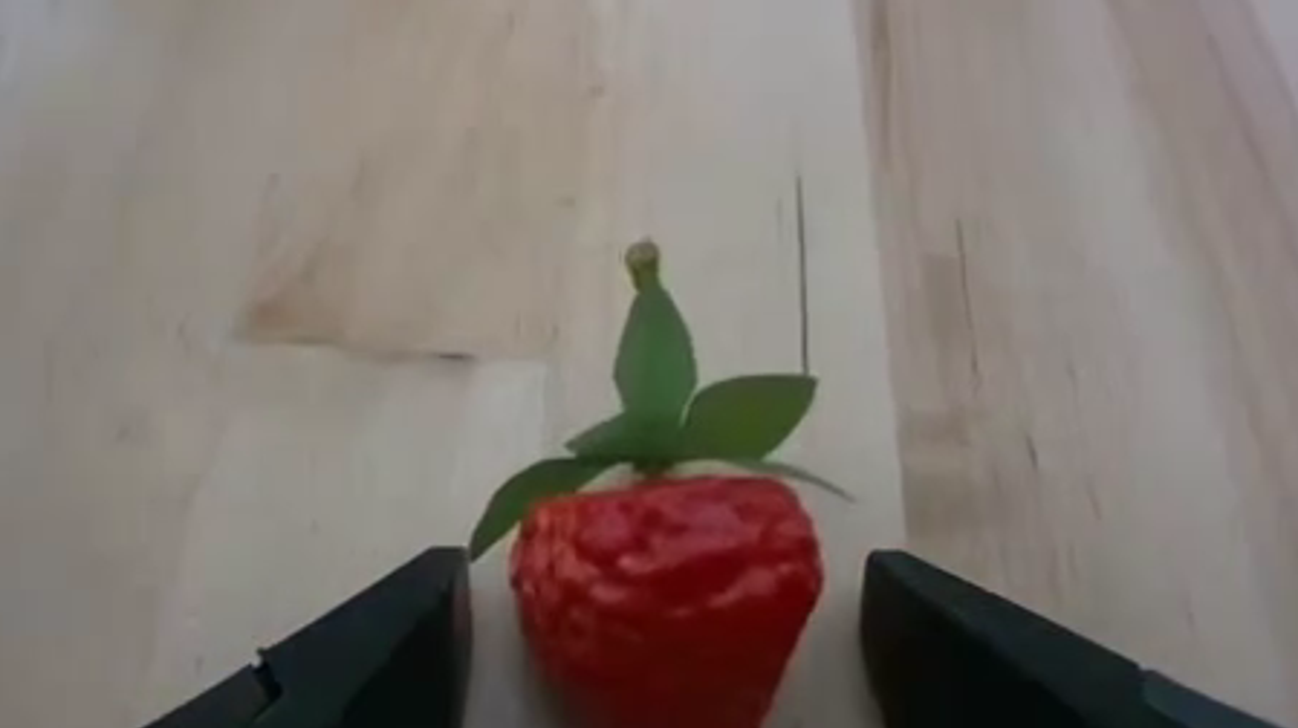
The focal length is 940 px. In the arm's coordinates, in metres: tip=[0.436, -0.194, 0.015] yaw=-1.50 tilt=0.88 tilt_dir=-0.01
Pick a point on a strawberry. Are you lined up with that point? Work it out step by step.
Strawberry: pixel (669, 579)
Spot straight below the gripper: (670, 589)
Offset right in the picture ~ -0.003 m
Offset up in the picture ~ -0.007 m
Picture right, in the arm's axes = (cos(yaw), sin(yaw)) = (cos(-1.50), sin(-1.50)) = (0.071, -0.997)
Picture up, in the arm's axes = (-sin(yaw), cos(yaw)) = (0.997, 0.071)
Move = offset right * picture right + offset up * picture up = -0.003 * (0.071, -0.997) + (-0.007) * (0.997, 0.071) = (-0.007, 0.002) m
New position = tip + move = (0.436, -0.194) + (-0.007, 0.002) = (0.429, -0.192) m
Distance to move = sqrt((-0.007)**2 + 0.002**2) = 0.007 m
Lined up (within 0.02 m)? 0.007 < 0.02, so yes
